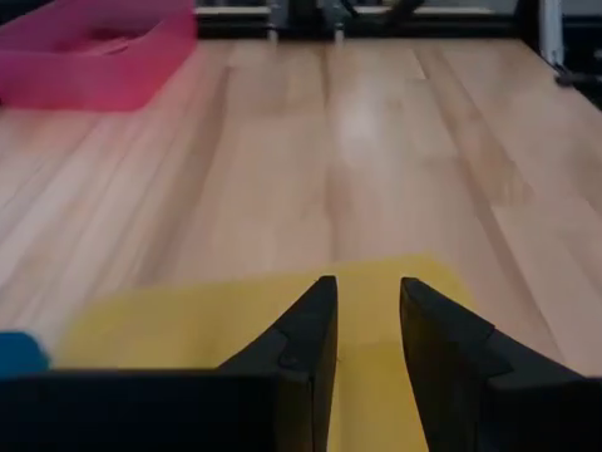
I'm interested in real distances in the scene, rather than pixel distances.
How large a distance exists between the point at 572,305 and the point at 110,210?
0.37 meters

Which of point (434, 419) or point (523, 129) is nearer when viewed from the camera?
point (434, 419)

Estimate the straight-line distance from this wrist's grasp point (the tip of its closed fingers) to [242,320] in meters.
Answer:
0.18

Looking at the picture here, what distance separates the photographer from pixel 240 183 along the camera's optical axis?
38.0 centimetres

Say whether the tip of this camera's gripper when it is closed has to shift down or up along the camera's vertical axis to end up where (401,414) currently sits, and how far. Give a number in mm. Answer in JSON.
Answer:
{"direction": "down", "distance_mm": 83}

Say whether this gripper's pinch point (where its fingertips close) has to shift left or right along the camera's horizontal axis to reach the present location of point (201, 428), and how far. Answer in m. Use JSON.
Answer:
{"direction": "left", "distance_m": 0.030}

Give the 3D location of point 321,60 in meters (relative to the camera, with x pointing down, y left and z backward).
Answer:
(-0.242, -0.031, -0.597)

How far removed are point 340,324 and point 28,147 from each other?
0.38 metres

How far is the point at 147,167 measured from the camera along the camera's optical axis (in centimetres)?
40.6

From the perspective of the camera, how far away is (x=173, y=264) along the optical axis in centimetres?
31.0

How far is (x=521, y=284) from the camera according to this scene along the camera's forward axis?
10.86 inches

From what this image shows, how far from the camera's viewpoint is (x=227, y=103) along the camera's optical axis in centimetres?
50.1

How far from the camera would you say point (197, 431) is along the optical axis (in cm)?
3.7

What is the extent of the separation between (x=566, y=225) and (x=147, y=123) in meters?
0.44

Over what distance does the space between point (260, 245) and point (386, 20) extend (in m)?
0.52

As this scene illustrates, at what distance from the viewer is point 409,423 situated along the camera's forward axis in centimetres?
21.2

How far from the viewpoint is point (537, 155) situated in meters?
0.39

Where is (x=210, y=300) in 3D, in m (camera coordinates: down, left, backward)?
(0.051, 0.061, -0.283)

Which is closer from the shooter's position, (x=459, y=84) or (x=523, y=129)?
(x=523, y=129)

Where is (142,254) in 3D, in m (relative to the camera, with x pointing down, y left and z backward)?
(0.021, 0.119, -0.320)

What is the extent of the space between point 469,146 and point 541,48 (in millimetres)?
331

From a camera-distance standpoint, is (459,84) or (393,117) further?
(459,84)

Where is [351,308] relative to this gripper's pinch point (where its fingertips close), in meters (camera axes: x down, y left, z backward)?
(0.035, -0.013, -0.163)

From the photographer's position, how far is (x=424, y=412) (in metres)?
0.08

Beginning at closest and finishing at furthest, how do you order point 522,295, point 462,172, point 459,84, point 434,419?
point 434,419
point 522,295
point 462,172
point 459,84

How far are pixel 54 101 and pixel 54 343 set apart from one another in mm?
340

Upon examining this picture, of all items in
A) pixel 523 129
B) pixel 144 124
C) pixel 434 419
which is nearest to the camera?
pixel 434 419
